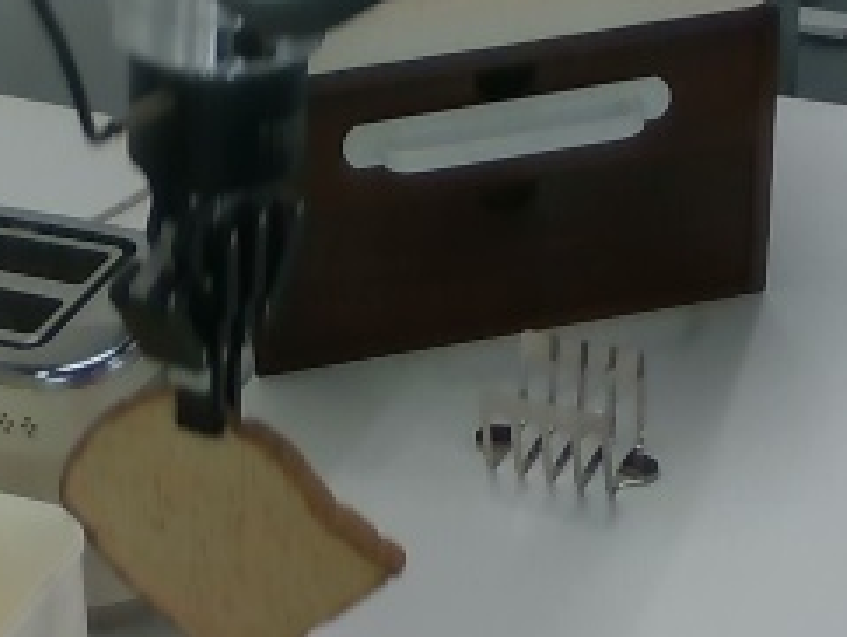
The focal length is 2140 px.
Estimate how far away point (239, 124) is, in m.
0.857
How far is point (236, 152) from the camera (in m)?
0.862
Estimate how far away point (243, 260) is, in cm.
92.5
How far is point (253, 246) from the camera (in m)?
0.921
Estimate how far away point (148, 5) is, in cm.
83.6
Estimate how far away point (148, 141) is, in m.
0.872
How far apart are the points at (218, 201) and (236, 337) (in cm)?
8.1
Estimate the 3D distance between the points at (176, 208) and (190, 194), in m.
0.009
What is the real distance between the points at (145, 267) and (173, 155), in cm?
4.8
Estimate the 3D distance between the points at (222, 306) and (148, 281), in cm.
4.8
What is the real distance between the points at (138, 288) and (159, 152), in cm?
5.6
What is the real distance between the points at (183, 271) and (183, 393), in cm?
6.8
